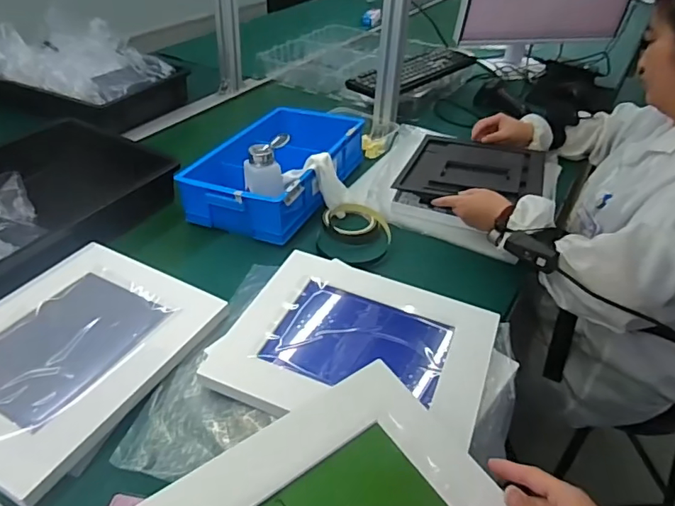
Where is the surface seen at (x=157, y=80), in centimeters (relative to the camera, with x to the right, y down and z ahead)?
(-40.5, -38.9, 116.3)

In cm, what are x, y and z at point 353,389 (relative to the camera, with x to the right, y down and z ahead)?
(1.5, 13.1, 49.5)

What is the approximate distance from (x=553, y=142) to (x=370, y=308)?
2.033 ft

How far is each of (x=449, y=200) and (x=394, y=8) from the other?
414 millimetres

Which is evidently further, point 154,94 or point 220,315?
point 154,94

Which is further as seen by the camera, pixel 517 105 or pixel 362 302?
pixel 517 105

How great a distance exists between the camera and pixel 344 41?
1.552 meters

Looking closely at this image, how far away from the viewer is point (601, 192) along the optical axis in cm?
86.9

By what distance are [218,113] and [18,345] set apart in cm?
80.8

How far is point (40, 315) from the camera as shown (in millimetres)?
647

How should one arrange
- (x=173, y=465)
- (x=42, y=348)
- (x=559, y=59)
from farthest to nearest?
(x=559, y=59), (x=42, y=348), (x=173, y=465)

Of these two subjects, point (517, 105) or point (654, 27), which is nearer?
point (654, 27)

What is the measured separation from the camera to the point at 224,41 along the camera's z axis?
1.234m

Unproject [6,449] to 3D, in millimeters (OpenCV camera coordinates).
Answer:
(-327, 194, 509)

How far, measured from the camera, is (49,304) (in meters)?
0.664

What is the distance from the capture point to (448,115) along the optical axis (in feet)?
4.028

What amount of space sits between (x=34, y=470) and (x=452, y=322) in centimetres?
48.1

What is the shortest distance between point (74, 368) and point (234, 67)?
2.937 feet

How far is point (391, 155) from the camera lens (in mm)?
1006

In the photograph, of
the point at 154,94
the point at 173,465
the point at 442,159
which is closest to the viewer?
the point at 173,465

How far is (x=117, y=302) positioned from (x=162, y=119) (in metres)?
0.677

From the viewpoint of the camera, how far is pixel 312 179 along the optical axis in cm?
85.9

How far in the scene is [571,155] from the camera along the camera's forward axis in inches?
41.60
